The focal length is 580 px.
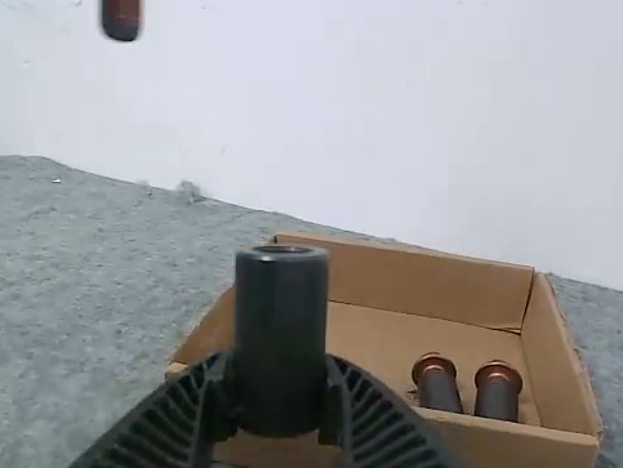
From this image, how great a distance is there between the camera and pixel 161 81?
0.535 metres

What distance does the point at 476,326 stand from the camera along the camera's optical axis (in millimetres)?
350

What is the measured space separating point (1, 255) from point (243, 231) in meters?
0.170

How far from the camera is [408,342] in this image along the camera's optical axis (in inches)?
13.02

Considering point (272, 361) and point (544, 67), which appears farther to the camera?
point (544, 67)

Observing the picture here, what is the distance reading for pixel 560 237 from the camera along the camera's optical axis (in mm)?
443

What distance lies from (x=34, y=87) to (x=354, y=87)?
1.120ft

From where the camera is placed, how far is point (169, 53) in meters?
0.522

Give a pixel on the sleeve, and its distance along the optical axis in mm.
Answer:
(281, 338), 111 mm

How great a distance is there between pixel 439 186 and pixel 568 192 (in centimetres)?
9.3

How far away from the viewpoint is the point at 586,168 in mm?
421

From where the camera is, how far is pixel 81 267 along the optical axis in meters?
0.384

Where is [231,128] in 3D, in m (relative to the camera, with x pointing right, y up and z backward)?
(-0.072, 0.095, -0.524)

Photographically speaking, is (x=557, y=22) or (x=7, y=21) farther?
(x=7, y=21)

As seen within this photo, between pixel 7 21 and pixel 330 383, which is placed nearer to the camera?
pixel 330 383

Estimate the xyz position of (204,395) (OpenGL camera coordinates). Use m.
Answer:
(-0.019, -0.029, -0.103)

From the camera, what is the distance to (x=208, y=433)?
103 millimetres

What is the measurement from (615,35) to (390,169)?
0.179 metres
